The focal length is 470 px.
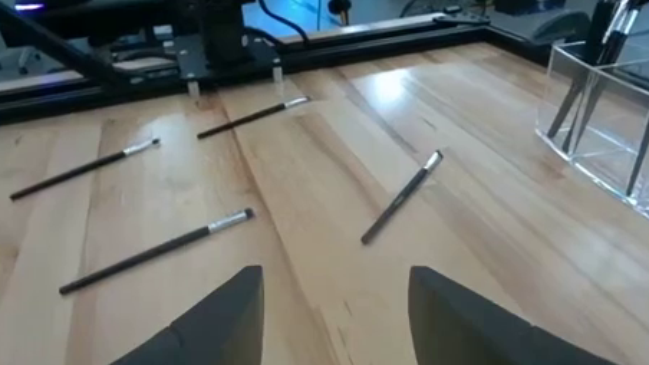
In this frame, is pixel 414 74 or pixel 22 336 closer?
pixel 22 336

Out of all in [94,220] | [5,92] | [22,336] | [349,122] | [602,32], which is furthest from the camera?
[5,92]

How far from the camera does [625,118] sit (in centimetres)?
35.1

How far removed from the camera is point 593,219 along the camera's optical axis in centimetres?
33.2

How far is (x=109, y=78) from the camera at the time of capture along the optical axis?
547 mm

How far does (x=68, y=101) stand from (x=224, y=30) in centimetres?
20.4

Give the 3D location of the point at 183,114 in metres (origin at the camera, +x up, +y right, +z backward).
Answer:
(0.077, -0.160, -0.522)

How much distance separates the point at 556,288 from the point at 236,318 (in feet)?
0.843

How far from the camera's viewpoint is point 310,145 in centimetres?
44.3

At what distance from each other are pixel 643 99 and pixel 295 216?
24.6 centimetres

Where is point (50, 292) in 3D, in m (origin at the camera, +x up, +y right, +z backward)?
(-0.071, -0.178, -0.288)

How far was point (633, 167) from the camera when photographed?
14.66 inches

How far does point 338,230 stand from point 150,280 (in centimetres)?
13.2

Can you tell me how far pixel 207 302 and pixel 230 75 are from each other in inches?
20.70

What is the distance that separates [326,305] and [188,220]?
0.450 feet

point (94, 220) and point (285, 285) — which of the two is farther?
point (94, 220)

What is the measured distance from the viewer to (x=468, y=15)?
2.378 ft

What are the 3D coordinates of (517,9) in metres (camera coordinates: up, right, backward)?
(1.330, 1.481, -3.745)

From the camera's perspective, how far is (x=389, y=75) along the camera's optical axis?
0.590 metres

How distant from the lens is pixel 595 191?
0.360 metres

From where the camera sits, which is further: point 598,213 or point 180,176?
point 180,176

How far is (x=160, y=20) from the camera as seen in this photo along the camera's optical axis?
84.3cm

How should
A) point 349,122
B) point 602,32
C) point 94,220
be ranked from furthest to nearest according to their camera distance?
point 349,122
point 602,32
point 94,220
